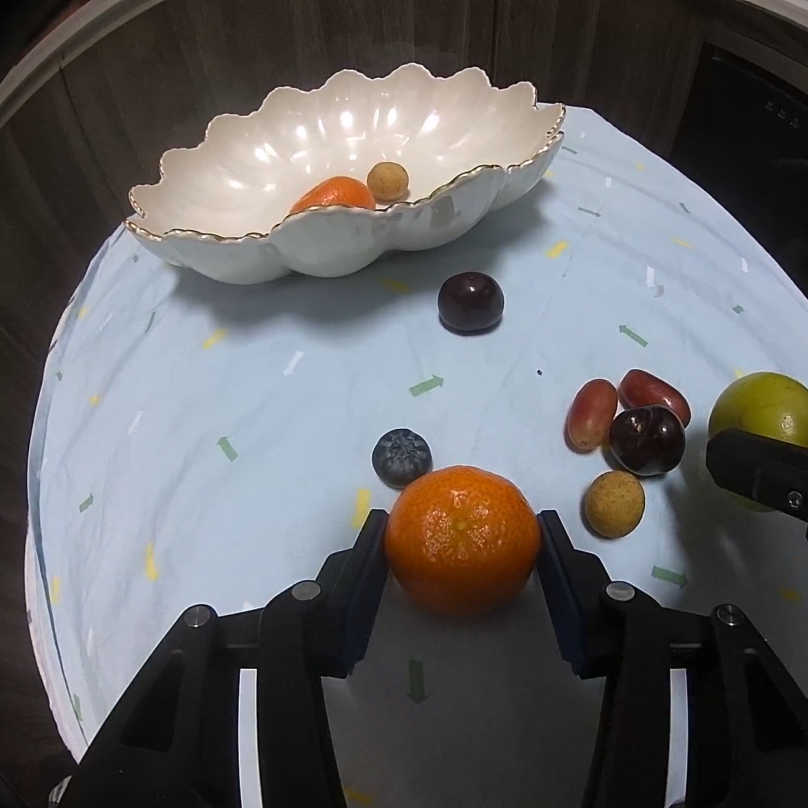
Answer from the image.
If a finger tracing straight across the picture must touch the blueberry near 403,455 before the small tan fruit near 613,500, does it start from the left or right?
Left

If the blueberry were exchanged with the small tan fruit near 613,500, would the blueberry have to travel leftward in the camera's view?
No

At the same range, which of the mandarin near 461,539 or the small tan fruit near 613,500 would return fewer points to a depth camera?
The small tan fruit

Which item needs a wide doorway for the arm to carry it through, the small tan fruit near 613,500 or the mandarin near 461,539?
The mandarin

